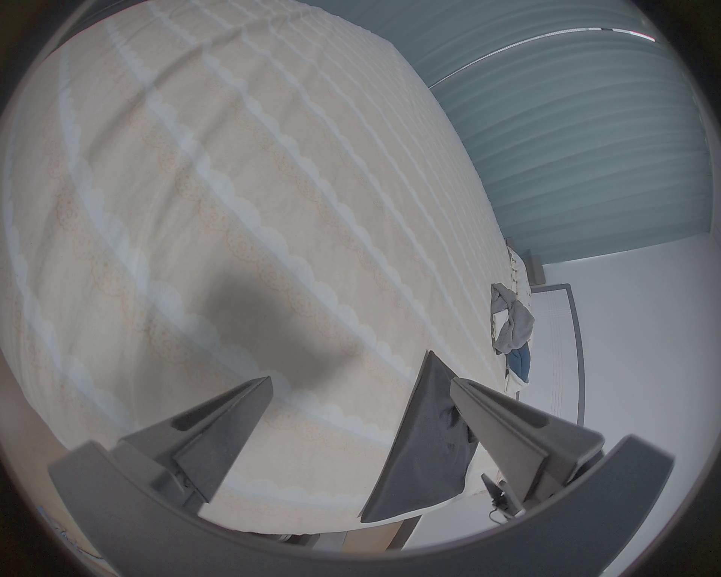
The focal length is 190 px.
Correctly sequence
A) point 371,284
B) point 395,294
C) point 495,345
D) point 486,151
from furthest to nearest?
point 486,151 > point 495,345 > point 395,294 > point 371,284

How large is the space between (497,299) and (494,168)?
1104 millimetres

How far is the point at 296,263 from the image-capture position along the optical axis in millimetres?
142

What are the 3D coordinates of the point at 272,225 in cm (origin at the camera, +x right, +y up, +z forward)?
(-6.3, 4.7, 13.2)

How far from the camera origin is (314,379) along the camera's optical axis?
138 millimetres

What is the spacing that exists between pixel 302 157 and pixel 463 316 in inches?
14.65

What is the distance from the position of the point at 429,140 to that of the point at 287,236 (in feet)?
1.619

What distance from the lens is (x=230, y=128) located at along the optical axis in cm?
10.9

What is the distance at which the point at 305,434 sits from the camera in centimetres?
12.3

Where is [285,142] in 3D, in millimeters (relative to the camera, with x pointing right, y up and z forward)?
(-67, 132, 144)

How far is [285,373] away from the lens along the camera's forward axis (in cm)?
12.4

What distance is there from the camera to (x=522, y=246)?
4.591 feet

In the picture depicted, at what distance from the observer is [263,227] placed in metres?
0.127

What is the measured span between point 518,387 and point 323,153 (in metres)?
1.031

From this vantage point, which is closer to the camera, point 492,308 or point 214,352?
point 214,352

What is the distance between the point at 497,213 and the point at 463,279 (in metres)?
1.384

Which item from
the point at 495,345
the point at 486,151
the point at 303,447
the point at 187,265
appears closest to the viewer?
the point at 187,265

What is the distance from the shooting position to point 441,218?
342 mm

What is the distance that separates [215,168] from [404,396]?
0.927ft

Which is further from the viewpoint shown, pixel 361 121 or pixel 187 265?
pixel 361 121

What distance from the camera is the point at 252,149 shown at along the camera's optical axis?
0.123 meters

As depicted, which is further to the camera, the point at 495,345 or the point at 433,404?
the point at 495,345

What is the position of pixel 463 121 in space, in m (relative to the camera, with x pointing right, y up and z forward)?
(0.666, 1.072, 0.909)
